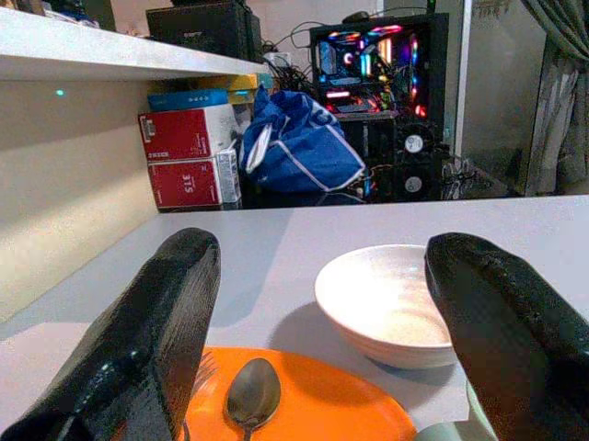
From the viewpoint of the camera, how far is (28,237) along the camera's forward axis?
1.680ft

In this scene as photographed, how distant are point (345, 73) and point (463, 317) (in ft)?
4.09

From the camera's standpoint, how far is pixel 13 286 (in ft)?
1.60

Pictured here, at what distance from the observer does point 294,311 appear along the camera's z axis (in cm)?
39.3

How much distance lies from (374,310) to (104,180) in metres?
0.55

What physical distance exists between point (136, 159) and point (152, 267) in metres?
0.77

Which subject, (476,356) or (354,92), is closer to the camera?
(476,356)

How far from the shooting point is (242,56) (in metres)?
0.96

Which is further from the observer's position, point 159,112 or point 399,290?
point 159,112

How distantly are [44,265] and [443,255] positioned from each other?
598 millimetres

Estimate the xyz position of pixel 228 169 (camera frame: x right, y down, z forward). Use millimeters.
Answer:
(-142, -99, 805)

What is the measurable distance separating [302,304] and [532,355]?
35.1 centimetres

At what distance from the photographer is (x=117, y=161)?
717mm

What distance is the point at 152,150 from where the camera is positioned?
0.80 meters

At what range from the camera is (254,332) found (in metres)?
0.36

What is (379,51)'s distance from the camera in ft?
3.90

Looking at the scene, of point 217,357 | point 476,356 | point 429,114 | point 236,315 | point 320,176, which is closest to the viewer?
point 476,356

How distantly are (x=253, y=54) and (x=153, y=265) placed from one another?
108.9 centimetres

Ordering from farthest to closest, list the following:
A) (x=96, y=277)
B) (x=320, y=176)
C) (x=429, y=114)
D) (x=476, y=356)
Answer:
(x=429, y=114)
(x=320, y=176)
(x=96, y=277)
(x=476, y=356)

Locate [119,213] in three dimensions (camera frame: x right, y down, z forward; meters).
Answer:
(-0.337, -0.003, 0.714)

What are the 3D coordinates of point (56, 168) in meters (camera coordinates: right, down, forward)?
(-0.363, -0.071, 0.565)

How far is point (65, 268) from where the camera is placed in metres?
0.57

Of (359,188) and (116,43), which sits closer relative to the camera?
(116,43)
